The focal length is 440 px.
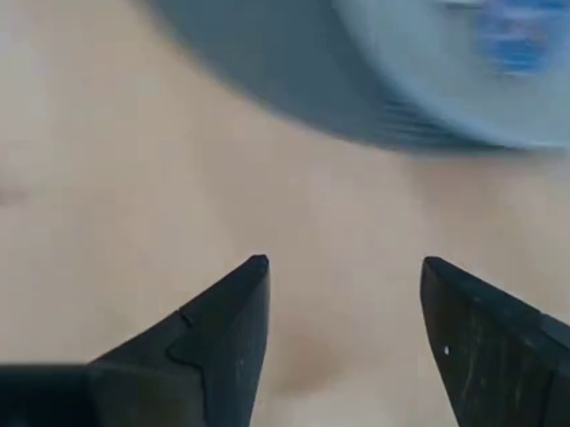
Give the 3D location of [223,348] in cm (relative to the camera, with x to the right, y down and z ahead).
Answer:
(-0.9, 2.1, 6.7)

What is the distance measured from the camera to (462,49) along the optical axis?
0.774ft

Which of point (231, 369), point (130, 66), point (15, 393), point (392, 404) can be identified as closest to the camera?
point (15, 393)

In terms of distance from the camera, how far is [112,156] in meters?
0.194

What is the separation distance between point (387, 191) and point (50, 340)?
0.156 metres

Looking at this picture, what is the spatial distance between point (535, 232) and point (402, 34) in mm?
126

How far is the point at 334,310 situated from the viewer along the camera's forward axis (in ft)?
0.627

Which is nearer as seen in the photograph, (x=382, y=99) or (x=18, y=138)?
(x=18, y=138)

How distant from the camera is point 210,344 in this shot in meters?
0.065

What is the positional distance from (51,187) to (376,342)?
0.153 meters

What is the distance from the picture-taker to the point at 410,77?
21.9 centimetres

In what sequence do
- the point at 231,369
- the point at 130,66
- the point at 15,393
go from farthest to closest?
1. the point at 130,66
2. the point at 231,369
3. the point at 15,393

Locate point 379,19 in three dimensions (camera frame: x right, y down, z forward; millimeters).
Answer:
(51, -104, 230)

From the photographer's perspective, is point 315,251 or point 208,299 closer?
point 208,299

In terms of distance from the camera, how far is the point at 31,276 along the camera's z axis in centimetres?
17.7

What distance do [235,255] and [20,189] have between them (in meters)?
0.092

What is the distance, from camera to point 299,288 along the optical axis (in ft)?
0.628

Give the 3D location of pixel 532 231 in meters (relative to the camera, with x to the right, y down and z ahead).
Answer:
(0.128, 0.009, 0.218)

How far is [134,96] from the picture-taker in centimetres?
20.3

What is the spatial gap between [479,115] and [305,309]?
0.132m

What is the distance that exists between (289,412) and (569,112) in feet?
0.688

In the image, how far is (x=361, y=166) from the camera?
212 mm

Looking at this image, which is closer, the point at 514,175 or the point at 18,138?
the point at 18,138
